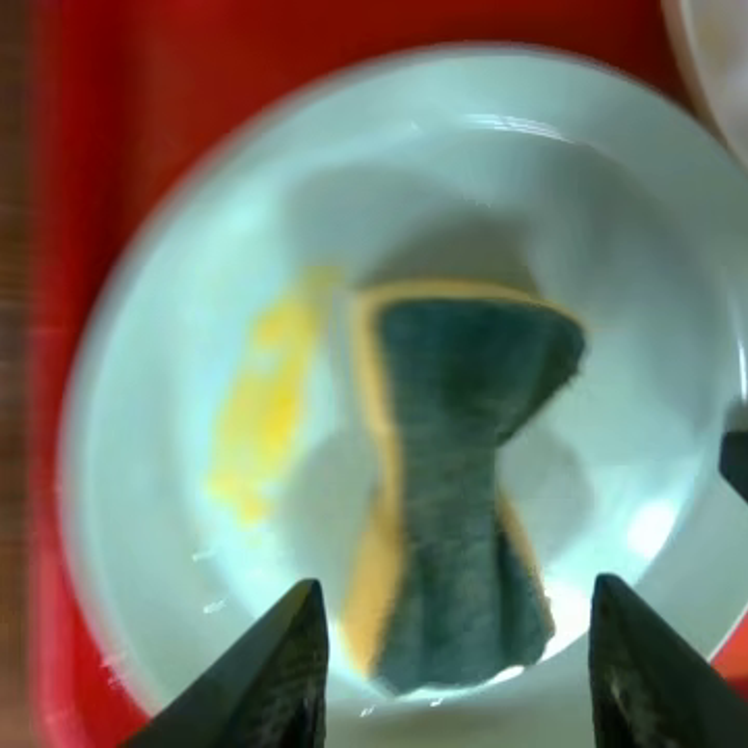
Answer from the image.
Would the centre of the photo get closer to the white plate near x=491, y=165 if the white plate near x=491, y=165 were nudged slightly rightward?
no
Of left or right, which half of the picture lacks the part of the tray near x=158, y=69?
right
